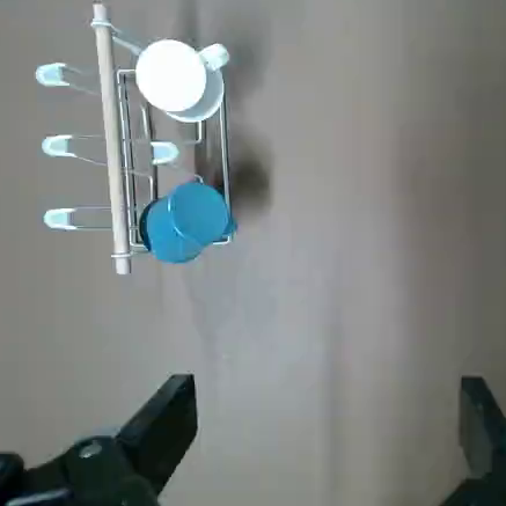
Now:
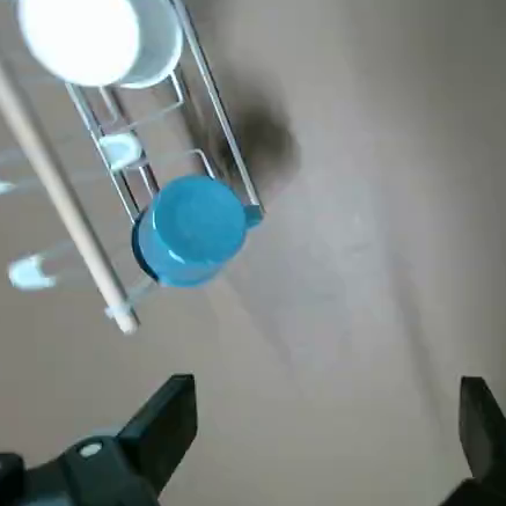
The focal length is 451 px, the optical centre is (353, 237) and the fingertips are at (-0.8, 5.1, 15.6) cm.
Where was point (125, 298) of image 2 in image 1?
[128, 249]
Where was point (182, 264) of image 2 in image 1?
[180, 237]
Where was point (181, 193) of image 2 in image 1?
[193, 191]
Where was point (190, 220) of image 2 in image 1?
[193, 211]
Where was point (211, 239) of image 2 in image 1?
[201, 230]
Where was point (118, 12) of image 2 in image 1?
[197, 74]
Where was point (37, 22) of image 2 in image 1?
[146, 66]
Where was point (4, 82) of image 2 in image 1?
[111, 90]
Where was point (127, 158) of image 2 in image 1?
[166, 158]
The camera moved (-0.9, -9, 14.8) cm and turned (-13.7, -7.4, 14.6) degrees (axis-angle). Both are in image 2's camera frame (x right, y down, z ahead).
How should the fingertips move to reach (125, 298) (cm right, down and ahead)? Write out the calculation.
Same point in image 1: (128, 249)
Lens distortion: small
Without the rotation = (128, 249) rotated by (13.7, 7.4, -14.6) degrees = (191, 190)
Disparity in y = 190 - 298 = -108 px
Pixels from centre = 190 - 237 = -47 px
Depth = (focal length × move down - pixels from centre × move ahead) / disparity = (451 × (-9) - (-47) × 14.8) / (-108) = (-4059 - (-695.6)) / (-108) = -3363.4 / (-108) = 31.1 cm
Right of the camera ≈ -15.9 cm
Down from the camera ≈ 4.2 cm
Offset = (right, down, depth) - fingertips = (-15.9, 4.2, 31.1) - (-0.8, 5.1, 15.6) = (-15.1, -0.9, 15.5) cm
Between the fingers? no
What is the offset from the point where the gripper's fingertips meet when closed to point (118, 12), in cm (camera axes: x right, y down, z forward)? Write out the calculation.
Same point in image 1: (197, 74)
Lens distortion: small
Without the rotation = (197, 74) rotated by (13.7, 7.4, -14.6) degrees = (194, -7)
Disparity in x = 194 - 118 = 76 px
Pixels from centre = 194 - 353 = -159 px
Depth = (focal length × move right - pixels from centre × move ahead) / disparity = (451 × (-0.9) - (-159) × 14.8) / 76 = (-405.9 - (-2353.2)) / 76 = 1947.3 / 76 = 25.6 cm
Right of the camera ≈ -13.6 cm
Down from the camera ≈ -13.0 cm
Offset = (right, down, depth) - fingertips = (-13.6, -13.0, 25.6) - (-0.8, 5.1, 15.6) = (-12.8, -18.1, 10.0) cm
Between the fingers? no
